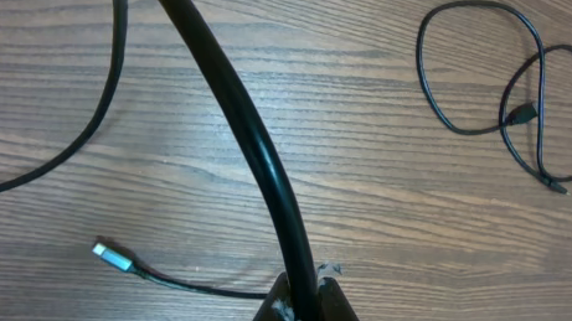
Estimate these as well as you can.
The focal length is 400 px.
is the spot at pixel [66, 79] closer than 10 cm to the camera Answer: Nope
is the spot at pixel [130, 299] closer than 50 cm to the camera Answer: Yep
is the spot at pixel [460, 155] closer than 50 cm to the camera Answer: Yep
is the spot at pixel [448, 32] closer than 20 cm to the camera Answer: Nope
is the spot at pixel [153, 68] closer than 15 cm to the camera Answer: Nope
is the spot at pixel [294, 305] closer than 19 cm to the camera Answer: Yep
